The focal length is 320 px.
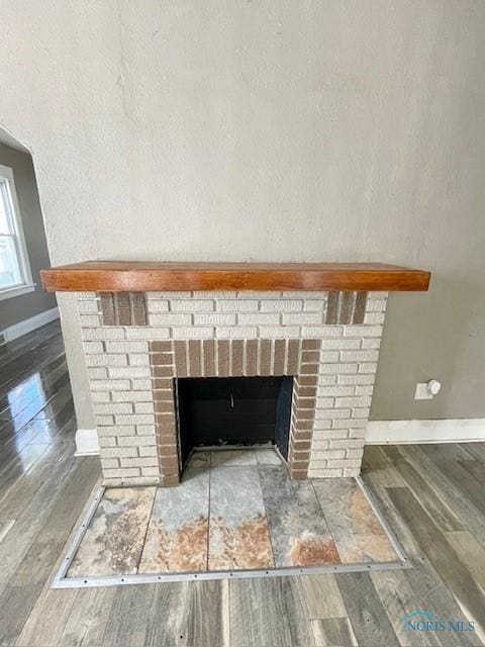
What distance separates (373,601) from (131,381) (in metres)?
1.33

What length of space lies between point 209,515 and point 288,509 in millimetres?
390

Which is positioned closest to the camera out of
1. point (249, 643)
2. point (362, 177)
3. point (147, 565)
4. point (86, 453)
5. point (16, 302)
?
point (249, 643)

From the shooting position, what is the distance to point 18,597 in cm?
120

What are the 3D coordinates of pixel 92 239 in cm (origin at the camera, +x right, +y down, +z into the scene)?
(-75, -42, 160)

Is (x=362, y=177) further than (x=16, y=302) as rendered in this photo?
No

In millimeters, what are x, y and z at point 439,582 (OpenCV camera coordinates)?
(782, 1031, 1268)

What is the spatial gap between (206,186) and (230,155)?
0.18 metres

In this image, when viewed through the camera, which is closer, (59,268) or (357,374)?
(59,268)

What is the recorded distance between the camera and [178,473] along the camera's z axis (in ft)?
5.63

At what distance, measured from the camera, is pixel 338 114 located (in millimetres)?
1499

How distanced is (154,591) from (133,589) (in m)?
0.08

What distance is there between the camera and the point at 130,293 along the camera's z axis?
1414mm

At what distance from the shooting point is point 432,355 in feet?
6.38

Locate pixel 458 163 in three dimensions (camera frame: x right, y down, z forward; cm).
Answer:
(110, -82, 163)

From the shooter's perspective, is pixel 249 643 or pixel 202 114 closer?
pixel 249 643

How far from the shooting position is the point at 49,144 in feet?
4.83

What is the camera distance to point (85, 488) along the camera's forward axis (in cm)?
171

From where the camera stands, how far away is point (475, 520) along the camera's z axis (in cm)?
155

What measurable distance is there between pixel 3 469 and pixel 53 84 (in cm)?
203

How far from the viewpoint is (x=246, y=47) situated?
4.58 ft

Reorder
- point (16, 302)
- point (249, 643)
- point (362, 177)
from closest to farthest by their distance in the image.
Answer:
point (249, 643) < point (362, 177) < point (16, 302)

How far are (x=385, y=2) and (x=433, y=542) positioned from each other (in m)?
2.40
